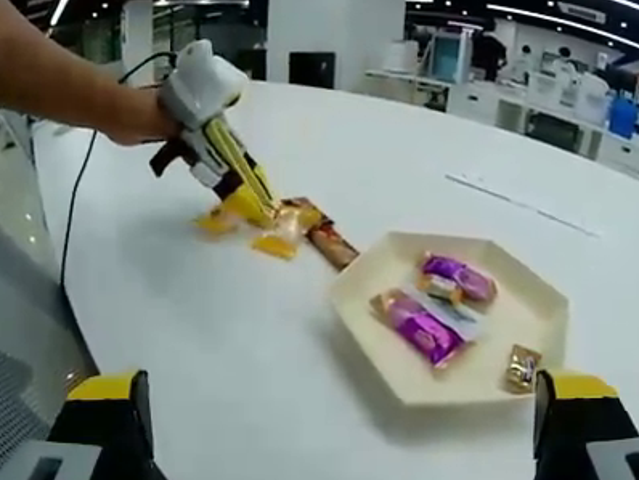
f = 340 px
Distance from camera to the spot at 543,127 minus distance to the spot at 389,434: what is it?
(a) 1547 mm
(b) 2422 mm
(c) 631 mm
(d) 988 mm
b

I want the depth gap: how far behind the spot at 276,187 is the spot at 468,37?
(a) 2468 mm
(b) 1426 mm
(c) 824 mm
b

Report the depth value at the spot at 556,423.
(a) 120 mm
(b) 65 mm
b

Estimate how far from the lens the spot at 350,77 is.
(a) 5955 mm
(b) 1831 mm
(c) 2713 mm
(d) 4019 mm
c

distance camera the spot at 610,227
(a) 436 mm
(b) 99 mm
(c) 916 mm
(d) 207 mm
a

